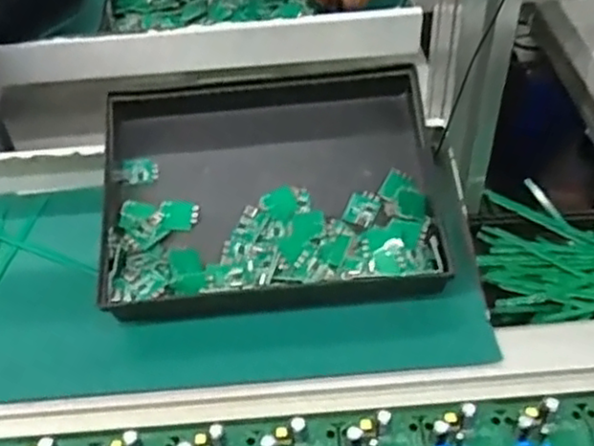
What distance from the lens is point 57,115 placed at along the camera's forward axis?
2.653 feet

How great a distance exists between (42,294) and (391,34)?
43.1 cm

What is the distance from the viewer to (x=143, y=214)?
0.480 m

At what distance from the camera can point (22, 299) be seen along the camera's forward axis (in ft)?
1.533

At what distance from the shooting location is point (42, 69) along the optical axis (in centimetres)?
64.7

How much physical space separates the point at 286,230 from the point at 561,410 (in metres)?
0.205

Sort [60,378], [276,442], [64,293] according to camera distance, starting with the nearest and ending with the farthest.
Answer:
[276,442] → [60,378] → [64,293]

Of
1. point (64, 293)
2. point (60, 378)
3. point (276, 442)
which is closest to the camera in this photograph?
point (276, 442)

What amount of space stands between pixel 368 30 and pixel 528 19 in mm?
450

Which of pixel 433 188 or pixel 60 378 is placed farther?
pixel 433 188

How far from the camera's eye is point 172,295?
1.411 feet

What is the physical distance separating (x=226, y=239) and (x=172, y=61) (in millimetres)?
293

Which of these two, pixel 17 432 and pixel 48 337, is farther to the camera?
pixel 48 337

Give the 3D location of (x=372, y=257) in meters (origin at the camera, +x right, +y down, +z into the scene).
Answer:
(0.050, 0.023, 0.450)

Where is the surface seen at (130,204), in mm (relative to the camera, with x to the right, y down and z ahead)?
(-119, -13, 483)

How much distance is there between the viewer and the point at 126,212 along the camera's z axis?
48.0 cm

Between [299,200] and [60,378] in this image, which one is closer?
[60,378]

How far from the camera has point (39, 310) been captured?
1.509ft

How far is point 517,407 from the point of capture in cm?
40.0

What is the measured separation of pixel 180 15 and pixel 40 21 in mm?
141

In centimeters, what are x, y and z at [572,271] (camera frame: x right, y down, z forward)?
(23.0, 4.0, 56.9)

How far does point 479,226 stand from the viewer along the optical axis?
618 millimetres

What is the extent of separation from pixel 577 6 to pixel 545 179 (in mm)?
662
